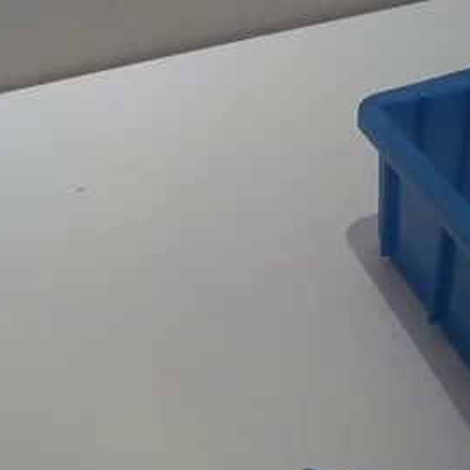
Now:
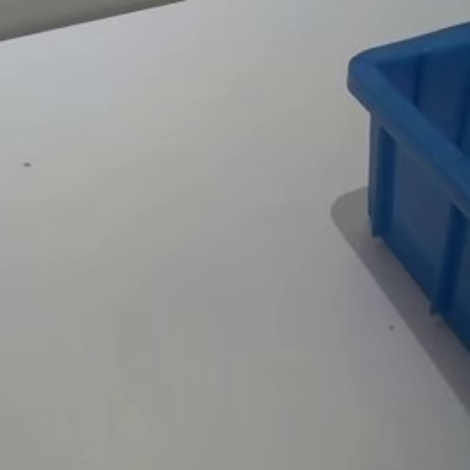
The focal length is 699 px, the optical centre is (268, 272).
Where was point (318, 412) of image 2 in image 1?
[325, 405]
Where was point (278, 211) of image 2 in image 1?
[299, 232]
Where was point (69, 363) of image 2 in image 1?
[113, 358]
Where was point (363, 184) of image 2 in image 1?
[374, 211]
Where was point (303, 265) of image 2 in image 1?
[318, 280]
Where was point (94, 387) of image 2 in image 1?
[133, 379]
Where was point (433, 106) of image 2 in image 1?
[435, 142]
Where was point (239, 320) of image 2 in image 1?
[260, 326]
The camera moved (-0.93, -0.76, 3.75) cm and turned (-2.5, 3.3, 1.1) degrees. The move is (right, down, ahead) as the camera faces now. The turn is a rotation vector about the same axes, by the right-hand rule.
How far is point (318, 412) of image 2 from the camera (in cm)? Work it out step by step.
Same point in image 1: (325, 405)
Lens distortion: small
Without the rotation = (325, 405) rotated by (2.5, -3.3, -1.1) degrees = (287, 373)
Shift in y = 373 - 412 = -39 px
Pixels from centre = 373 - 272 = 101 px
Depth = (focal length * move down - pixels from centre * move ahead) / shift = (699 * (-0.76) - 101 * 3.75) / (-39) = (-531.24 - 378.75) / (-39) = -909.99 / (-39) = 23.3 cm
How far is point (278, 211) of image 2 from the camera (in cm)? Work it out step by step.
Same point in image 1: (299, 232)
Lens distortion: small
Without the rotation = (299, 232) rotated by (2.5, -3.3, -1.1) degrees = (258, 201)
Shift in x = 258 - 278 = -20 px
Pixels from centre = 258 - 268 = -10 px
Depth = (focal length * move right - pixels from centre * move ahead) / shift = (699 * (-0.93) - (-10) * 3.75) / (-20) = (-650.07 - (-37.5)) / (-20) = -612.57 / (-20) = 30.6 cm
